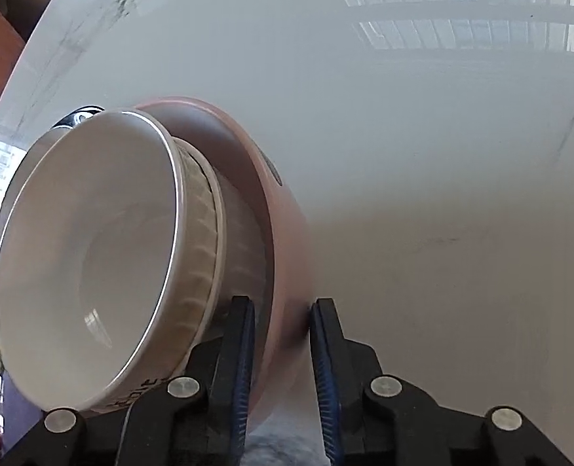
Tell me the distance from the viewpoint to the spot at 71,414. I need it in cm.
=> 6.9 centimetres or so.
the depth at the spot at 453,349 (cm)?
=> 14.9 centimetres or so.
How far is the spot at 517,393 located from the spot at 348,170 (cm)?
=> 12.7 centimetres or so.
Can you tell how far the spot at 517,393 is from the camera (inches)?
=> The spot at 517,393 sits about 5.2 inches away.
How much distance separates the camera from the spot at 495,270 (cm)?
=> 14.8 centimetres or so.
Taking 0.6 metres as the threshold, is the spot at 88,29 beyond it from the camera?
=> no
